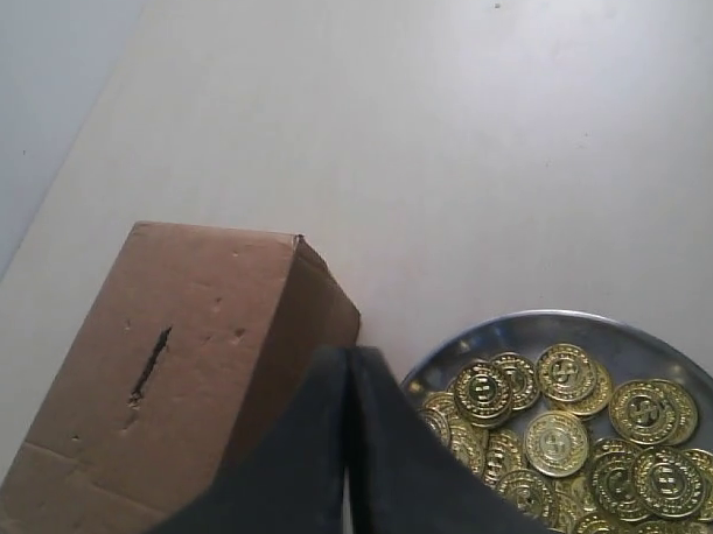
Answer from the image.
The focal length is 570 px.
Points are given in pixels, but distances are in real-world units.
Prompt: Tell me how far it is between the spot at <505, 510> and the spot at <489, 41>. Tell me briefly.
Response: 488 millimetres

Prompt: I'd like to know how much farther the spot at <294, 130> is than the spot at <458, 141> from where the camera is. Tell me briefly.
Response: 77 millimetres more distance.

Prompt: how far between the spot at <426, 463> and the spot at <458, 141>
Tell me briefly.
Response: It's about 402 millimetres.

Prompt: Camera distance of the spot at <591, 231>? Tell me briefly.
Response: About 379 millimetres.

